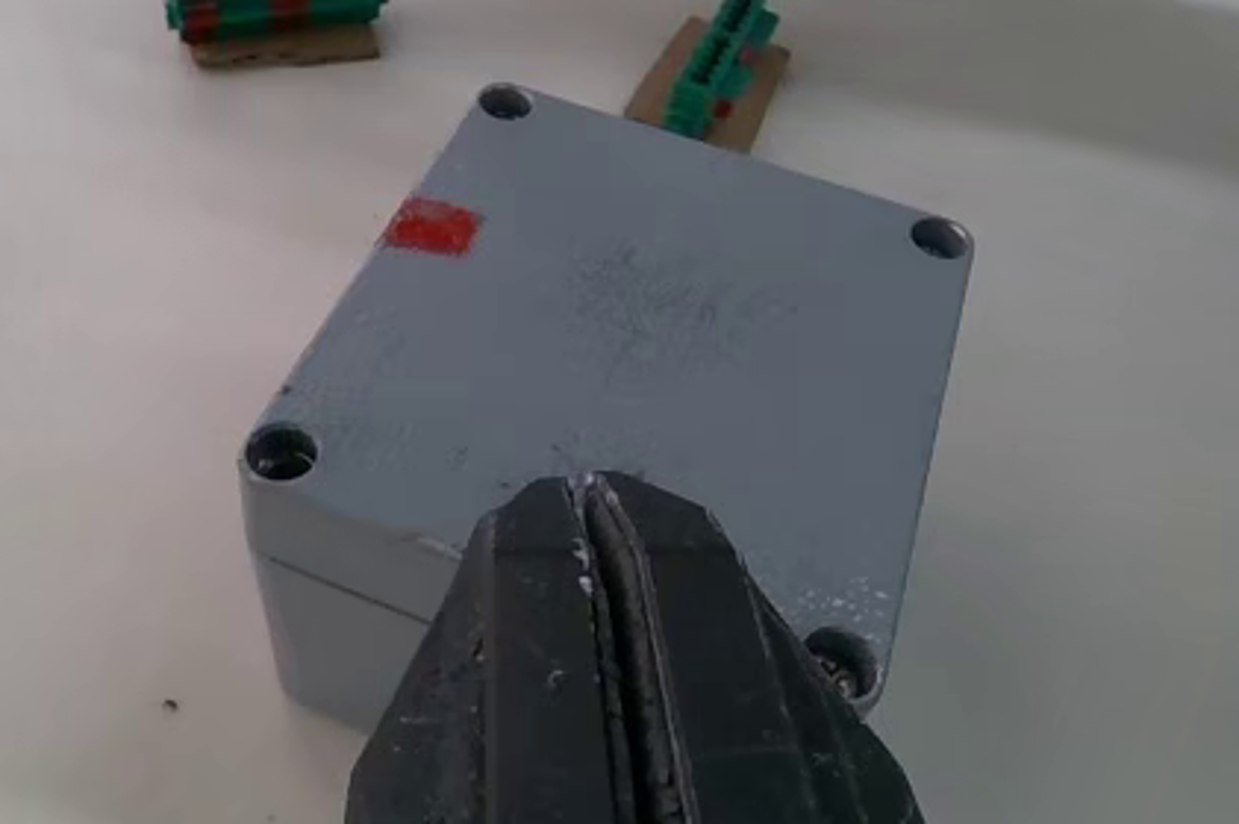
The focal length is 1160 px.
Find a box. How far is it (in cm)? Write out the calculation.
Position in the image: (616, 381)
Opposite edges: (287, 376), (918, 506)
Size in pixels = sqrt((918 - 287)**2 + (506 - 376)**2) = 644 px
Actual size ~ 6.6 cm
Depth = focal length * actual size / size in pixels = 1160 * 6.6 / 644 = 11.9 cm
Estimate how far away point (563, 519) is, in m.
0.10
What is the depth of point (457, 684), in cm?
6.8
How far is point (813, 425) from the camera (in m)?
0.12
